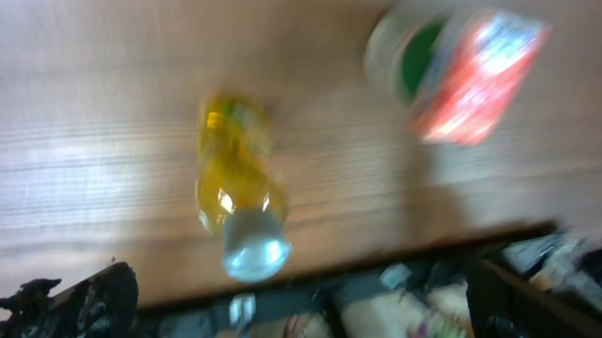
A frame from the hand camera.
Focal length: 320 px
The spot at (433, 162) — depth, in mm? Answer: It's about 368 mm away.
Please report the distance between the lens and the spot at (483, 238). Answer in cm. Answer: Estimated at 47.3 cm.
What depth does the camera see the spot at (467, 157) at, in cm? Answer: I'd estimate 37.7 cm.
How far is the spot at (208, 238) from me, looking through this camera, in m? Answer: Maybe 0.349 m.
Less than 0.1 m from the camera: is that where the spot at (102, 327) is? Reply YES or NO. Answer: YES
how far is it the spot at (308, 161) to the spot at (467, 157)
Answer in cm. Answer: Around 19.8 cm.
